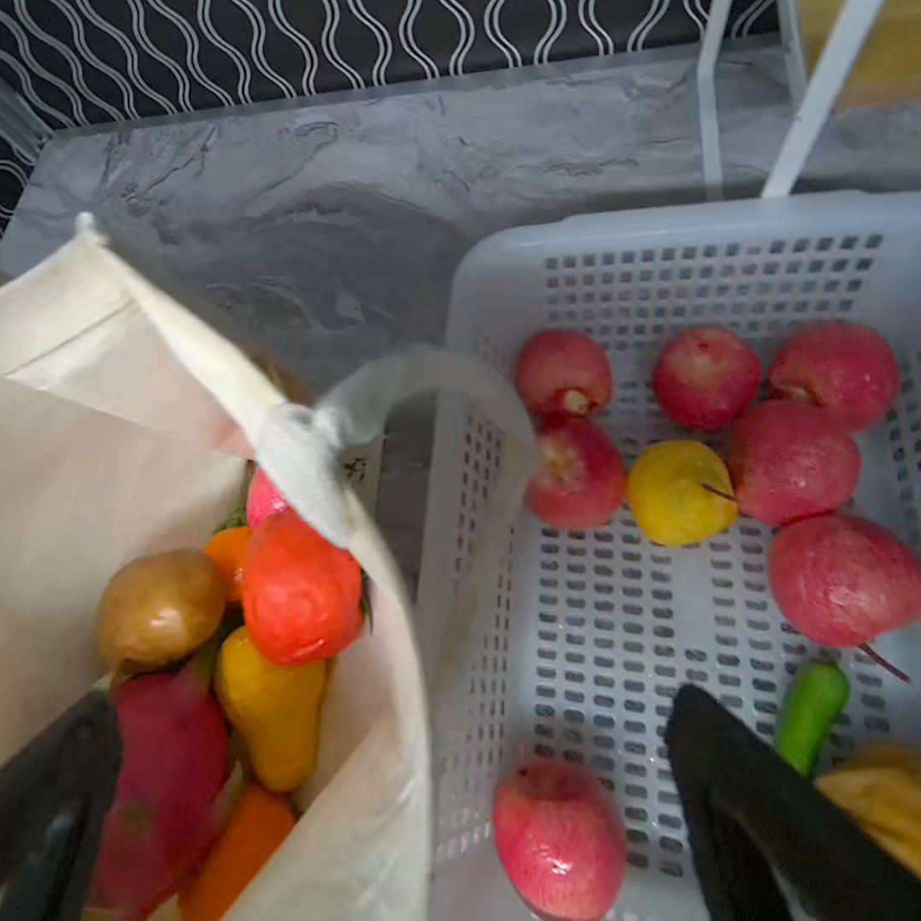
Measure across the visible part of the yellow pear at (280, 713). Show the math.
True size: about 5.5 cm
Endpoints: (221, 703), (319, 720)
Size in the image = sqrt((319 - 221)^2 + (720 - 703)^2) = 99 px
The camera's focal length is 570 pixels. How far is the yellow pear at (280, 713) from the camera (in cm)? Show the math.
Depth = focal length * true size / size in the image = 570 * 5.5 / 99 = 31.7 cm
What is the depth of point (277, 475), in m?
0.160
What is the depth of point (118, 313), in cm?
19.2
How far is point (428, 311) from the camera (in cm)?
45.5
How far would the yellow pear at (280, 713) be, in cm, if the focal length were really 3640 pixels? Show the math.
Depth = focal length * true size / size in the image = 3640 * 5.5 / 99 = 202.2 cm
